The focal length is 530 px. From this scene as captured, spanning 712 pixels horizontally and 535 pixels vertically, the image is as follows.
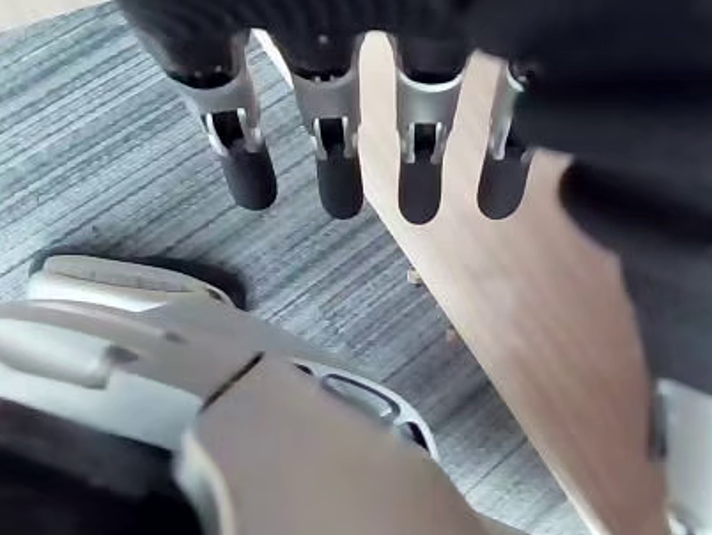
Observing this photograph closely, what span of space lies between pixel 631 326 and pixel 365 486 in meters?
0.622

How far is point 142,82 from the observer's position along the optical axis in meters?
0.576

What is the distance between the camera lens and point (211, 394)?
0.353 ft

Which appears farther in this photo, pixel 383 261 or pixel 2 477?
pixel 383 261

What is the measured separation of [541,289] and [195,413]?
549mm

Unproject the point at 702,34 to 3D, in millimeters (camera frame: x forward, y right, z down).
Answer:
(37, 24, -16)

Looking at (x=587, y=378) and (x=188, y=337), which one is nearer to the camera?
(x=188, y=337)

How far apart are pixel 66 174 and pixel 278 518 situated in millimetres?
565

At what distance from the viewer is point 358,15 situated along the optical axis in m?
0.065

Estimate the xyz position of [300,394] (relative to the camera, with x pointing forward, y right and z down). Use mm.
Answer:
(110, -11, 26)

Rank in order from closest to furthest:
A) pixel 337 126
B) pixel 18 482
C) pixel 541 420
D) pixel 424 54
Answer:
1. pixel 18 482
2. pixel 424 54
3. pixel 337 126
4. pixel 541 420

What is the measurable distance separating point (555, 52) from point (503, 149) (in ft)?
0.254

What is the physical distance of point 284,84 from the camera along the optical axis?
0.605 m

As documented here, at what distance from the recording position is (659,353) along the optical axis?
4.9 centimetres

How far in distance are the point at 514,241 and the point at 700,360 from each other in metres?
0.563

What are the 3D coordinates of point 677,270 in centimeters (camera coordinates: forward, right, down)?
(4.3, 2.7, 0.0)

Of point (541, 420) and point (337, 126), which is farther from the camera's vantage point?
point (541, 420)

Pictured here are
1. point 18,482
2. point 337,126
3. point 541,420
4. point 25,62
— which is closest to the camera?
point 18,482

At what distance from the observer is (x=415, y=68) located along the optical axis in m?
0.130

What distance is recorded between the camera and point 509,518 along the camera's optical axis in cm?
64.1

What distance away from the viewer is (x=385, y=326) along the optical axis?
2.029 feet

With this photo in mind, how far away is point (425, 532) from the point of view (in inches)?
3.50

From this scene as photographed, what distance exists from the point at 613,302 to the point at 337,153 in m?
0.560
